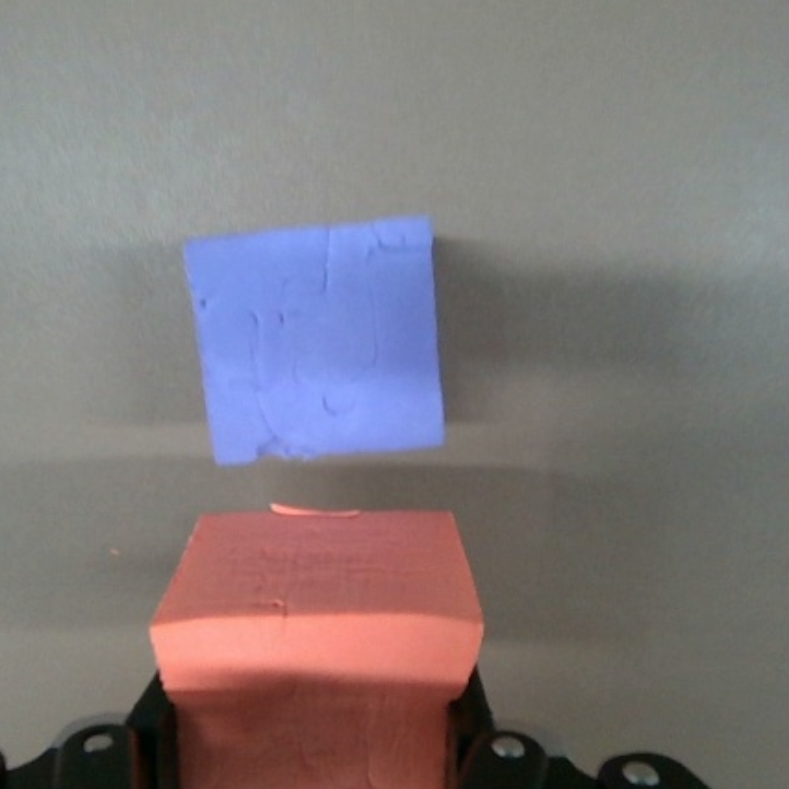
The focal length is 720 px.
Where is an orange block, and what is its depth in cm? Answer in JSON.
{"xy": [317, 638], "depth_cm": 12.9}
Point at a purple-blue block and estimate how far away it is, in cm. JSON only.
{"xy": [317, 313], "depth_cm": 18.3}
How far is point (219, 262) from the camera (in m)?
0.178
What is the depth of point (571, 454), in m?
0.254
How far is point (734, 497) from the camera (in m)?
0.260
